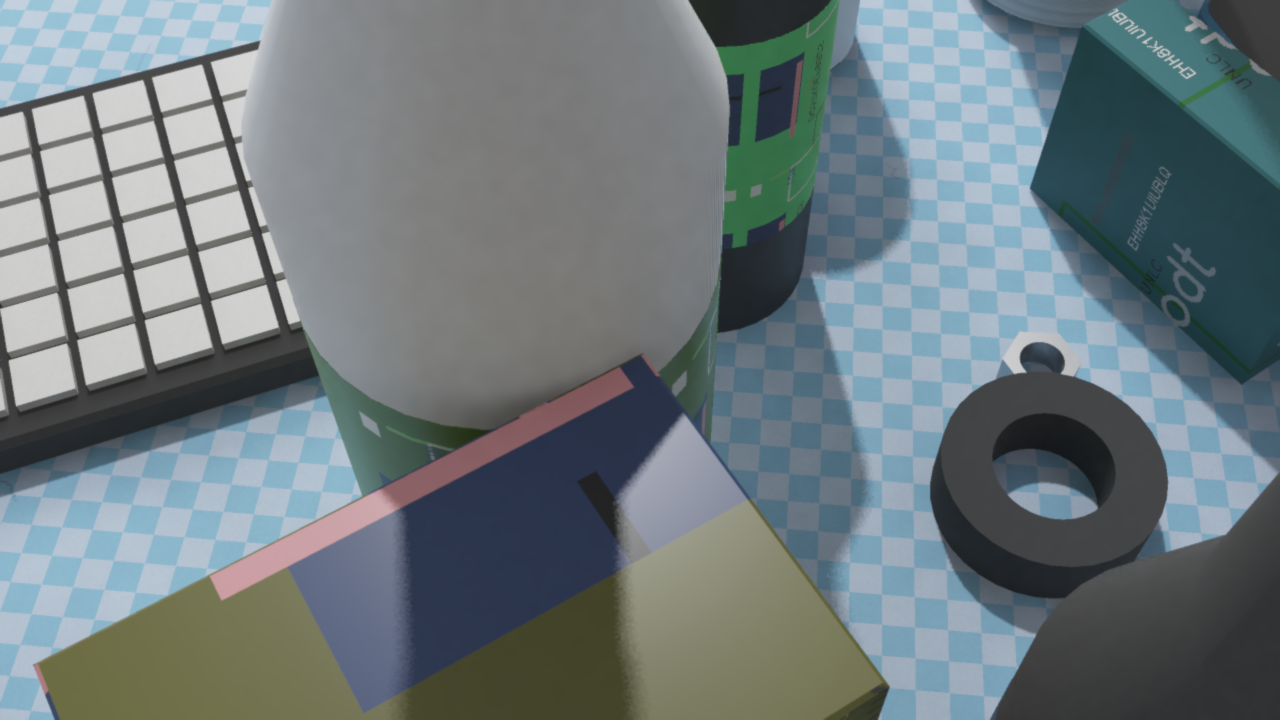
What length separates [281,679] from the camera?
0.20m

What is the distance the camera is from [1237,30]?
485 millimetres

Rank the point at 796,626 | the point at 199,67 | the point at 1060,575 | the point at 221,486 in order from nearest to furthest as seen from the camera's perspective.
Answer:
the point at 796,626 → the point at 1060,575 → the point at 221,486 → the point at 199,67

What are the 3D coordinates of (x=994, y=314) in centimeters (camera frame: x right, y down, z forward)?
(10.5, -1.4, 43.1)

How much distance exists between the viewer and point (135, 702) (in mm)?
199

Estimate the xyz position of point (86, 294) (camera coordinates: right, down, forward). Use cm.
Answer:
(-15.9, -1.9, 41.8)

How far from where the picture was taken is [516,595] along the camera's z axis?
0.21m

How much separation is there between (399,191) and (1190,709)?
0.408ft

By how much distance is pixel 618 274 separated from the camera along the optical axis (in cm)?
21.2

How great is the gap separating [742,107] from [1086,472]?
0.14m

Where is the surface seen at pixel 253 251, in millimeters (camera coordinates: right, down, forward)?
(-113, -32, 426)

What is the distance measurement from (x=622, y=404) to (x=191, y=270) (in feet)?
0.78

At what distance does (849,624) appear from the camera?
37.7cm

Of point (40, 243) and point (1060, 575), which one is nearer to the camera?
point (1060, 575)

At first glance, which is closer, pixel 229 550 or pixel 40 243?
pixel 229 550

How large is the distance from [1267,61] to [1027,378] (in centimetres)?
16.5

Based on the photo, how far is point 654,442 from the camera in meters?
0.22

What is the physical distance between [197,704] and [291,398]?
8.86 inches

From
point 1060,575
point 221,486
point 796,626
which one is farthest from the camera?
point 221,486

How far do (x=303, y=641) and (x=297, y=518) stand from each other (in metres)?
0.20

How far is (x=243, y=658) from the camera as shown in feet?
0.67

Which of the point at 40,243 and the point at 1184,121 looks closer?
the point at 1184,121

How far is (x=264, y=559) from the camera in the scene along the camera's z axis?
0.692 feet
